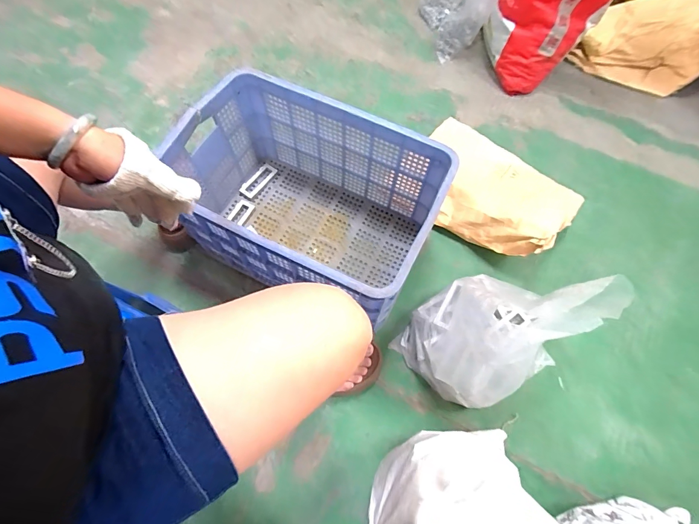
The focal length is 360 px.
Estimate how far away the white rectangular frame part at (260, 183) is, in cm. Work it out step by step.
Edge pixels: (243, 196), (273, 166)
True size ≈ 11.5 cm
Size in the image = sqrt((273 - 243)^2 + (196 - 166)^2) = 42 px
Distance from the camera = focal length * true size / size in the image = 360 * 11.5 / 42 = 98.6 cm
